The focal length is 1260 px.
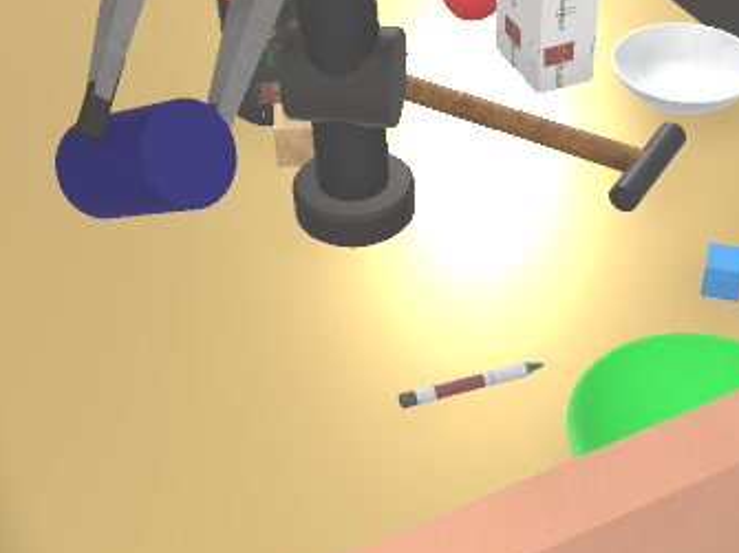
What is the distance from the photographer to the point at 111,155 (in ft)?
1.865

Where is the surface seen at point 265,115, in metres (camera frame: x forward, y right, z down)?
(1.188, -0.096, -0.150)

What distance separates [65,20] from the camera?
4.472ft

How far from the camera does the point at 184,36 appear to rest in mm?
1330

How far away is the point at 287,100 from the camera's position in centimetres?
98.6

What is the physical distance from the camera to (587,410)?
2.812 feet

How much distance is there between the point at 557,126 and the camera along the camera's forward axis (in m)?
1.137

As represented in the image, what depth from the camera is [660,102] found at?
3.775 feet

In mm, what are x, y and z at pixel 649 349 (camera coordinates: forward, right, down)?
(878, 199, 52)

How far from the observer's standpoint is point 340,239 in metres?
1.054

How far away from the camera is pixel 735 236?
41.32 inches
